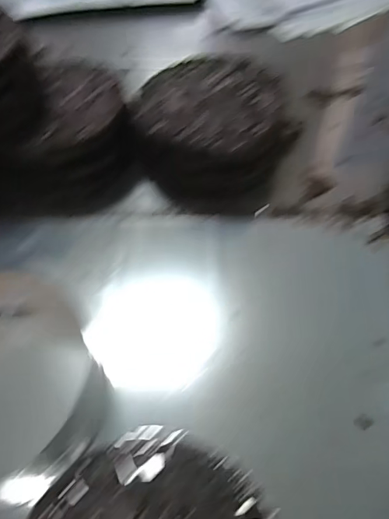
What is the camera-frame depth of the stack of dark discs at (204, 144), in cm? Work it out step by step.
Opposite edges: (129, 131), (301, 131)
Real span across the view ≈ 24.1 cm
Span in the image = 301 - 129 = 172 px
Focal length ≈ 400 px
Distance = focal length · real span / span in the image = 400 · 24.1 / 172 = 56.0 cm
